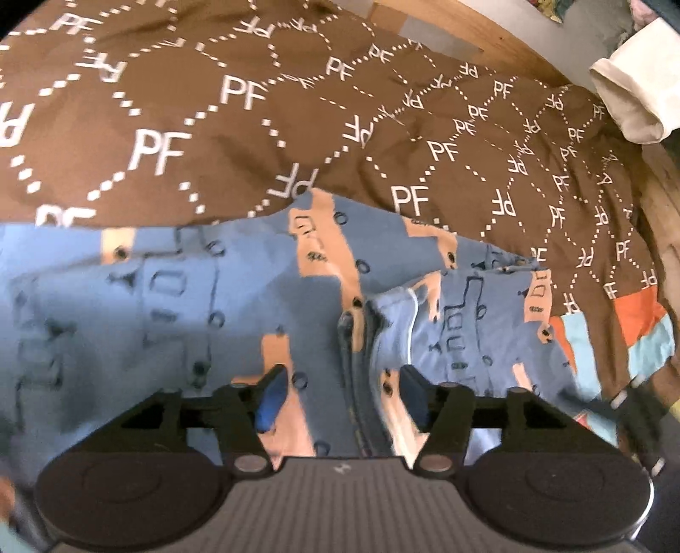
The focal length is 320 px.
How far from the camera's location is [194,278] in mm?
135

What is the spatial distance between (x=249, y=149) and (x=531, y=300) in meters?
0.246

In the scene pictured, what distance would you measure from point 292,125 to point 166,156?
9.1cm

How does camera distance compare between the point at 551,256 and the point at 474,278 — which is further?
the point at 551,256

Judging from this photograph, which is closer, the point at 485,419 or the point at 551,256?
the point at 485,419

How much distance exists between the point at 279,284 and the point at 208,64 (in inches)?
6.34

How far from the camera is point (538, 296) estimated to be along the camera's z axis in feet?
0.771

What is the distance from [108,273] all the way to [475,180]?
0.943 ft

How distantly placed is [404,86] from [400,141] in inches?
4.37

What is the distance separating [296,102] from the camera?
0.200m

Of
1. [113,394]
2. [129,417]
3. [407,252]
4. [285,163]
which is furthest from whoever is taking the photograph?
[407,252]

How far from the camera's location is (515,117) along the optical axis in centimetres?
34.9

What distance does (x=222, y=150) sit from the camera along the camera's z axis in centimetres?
16.8

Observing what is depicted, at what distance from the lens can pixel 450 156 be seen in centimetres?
26.4

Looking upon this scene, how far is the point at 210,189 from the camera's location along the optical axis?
0.557 ft

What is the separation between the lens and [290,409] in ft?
0.529

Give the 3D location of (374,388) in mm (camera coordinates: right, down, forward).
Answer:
(17, 52, 171)

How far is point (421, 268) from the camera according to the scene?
0.221 meters

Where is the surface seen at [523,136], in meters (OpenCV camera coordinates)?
(0.249, -0.219, 0.345)

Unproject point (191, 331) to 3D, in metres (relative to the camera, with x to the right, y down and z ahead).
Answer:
(-0.073, 0.018, 0.138)

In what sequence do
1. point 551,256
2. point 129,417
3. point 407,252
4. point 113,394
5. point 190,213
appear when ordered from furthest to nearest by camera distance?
point 551,256 → point 407,252 → point 190,213 → point 113,394 → point 129,417

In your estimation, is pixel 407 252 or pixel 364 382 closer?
pixel 364 382

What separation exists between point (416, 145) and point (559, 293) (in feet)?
0.744
